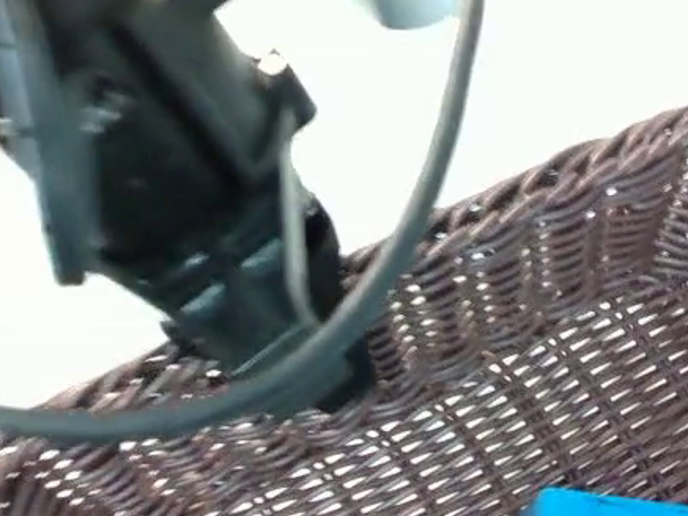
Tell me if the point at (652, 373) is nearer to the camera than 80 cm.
Yes.
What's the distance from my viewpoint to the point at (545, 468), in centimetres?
About 38.5 cm.
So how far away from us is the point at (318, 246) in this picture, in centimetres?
About 26.8 cm.
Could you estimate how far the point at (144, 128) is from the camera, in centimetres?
About 21.4 cm.
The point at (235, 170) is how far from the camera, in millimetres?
About 233 mm.
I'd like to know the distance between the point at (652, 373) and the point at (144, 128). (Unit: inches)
About 10.2 in.
